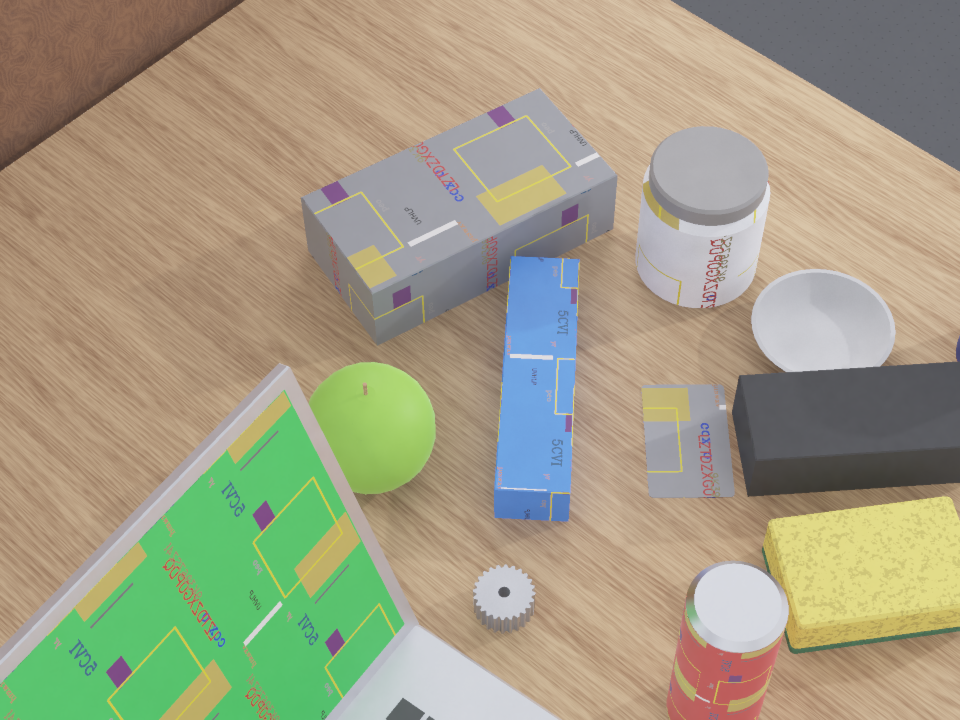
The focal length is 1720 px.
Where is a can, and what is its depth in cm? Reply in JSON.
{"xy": [727, 643], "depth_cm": 87.3}
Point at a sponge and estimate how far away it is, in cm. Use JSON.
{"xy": [867, 573], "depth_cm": 100.5}
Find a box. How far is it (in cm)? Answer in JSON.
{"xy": [537, 390], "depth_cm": 108.3}
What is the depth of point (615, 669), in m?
1.01
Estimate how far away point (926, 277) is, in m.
1.18
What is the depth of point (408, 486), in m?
1.08
